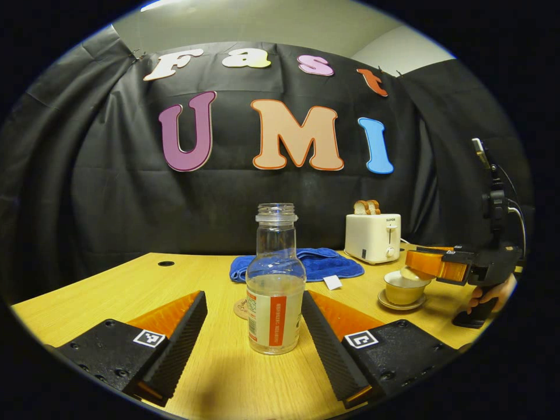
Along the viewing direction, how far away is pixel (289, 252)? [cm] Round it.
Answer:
16
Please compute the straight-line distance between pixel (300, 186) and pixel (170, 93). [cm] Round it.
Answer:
70
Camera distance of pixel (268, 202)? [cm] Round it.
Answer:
62
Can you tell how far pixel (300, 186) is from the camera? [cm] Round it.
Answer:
63
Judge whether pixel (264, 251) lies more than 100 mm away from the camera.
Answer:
Yes
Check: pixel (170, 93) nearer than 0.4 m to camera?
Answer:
No
